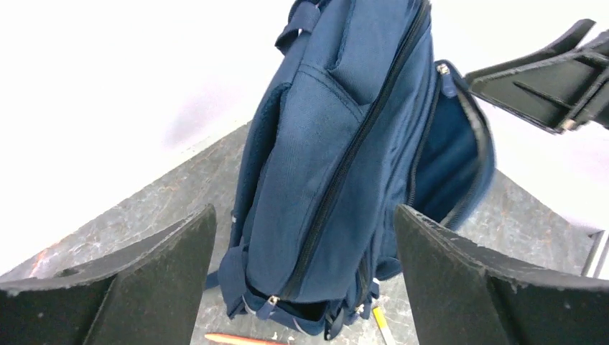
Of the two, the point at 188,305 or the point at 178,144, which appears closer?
the point at 188,305

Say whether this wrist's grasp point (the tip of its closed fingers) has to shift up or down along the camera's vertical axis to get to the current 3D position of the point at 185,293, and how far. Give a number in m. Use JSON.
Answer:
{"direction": "down", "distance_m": 0.024}

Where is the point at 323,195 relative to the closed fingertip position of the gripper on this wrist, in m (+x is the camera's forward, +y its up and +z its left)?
(0.071, 0.003, -0.012)

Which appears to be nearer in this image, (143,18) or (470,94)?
(470,94)

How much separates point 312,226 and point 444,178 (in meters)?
0.140

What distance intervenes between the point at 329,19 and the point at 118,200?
0.522 m

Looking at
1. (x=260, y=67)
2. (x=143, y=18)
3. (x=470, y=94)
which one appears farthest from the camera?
(x=260, y=67)

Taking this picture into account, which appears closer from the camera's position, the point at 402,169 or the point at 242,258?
the point at 402,169

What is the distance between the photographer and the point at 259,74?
2.128 ft

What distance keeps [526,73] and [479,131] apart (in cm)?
6.2

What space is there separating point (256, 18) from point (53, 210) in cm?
45.8

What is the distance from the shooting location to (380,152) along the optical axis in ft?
0.673

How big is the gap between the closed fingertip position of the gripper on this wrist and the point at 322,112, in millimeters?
69

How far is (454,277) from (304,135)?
0.396 feet

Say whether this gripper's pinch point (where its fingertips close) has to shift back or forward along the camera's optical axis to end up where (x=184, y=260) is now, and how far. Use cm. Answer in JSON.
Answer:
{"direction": "back", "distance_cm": 4.1}

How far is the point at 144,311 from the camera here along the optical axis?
0.083m

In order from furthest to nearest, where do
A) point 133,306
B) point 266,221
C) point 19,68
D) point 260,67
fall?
point 260,67 → point 19,68 → point 266,221 → point 133,306

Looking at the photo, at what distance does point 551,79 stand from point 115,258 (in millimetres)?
325

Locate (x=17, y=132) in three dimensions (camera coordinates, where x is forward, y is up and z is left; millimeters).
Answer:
(377, 50, 358)

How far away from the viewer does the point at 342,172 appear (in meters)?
0.219

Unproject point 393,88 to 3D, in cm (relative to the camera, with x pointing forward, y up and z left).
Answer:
(21.3, 5.8, -5.8)

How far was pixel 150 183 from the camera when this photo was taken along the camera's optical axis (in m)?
0.573

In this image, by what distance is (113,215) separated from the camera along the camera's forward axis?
53.3 centimetres

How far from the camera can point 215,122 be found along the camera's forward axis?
0.647 meters

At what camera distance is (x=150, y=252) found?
0.088 metres

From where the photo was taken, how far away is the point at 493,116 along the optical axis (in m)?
0.709

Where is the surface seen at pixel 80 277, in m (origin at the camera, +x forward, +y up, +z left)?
(0.067, -0.023, 0.050)
